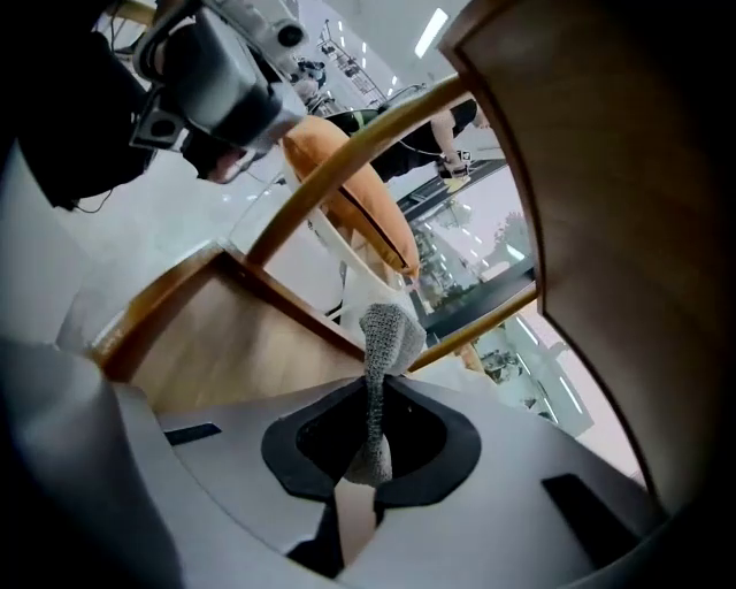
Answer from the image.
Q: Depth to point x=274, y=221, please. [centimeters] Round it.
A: 11 cm.
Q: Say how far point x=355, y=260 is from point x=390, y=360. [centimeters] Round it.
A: 27 cm.
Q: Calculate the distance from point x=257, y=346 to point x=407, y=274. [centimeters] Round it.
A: 54 cm.
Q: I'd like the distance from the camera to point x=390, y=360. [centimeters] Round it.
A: 10 cm.
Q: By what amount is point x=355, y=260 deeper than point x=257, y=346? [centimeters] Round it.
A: 25 cm.
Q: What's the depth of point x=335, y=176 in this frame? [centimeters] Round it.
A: 9 cm.
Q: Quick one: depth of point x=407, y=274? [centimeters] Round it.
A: 59 cm.
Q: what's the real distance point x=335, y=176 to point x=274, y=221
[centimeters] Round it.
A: 5 cm.
